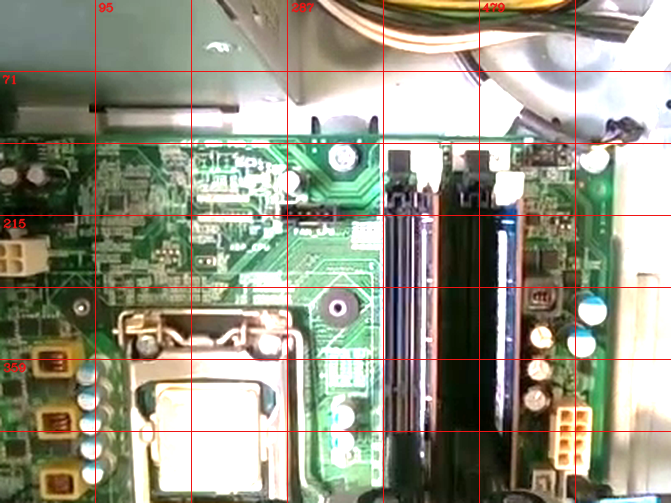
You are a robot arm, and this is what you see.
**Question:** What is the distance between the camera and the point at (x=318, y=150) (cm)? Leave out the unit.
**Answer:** 19.2

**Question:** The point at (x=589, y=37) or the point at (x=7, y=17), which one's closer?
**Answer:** point at (x=7, y=17)

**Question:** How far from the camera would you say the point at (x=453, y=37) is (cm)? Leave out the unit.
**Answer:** 18.8

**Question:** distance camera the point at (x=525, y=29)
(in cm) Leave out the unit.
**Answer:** 18.7

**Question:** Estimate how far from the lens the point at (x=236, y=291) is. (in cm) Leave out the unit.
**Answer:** 19.6

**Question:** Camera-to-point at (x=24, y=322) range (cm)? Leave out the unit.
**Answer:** 20.0

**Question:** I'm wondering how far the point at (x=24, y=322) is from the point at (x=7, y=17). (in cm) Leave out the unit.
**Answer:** 11.5

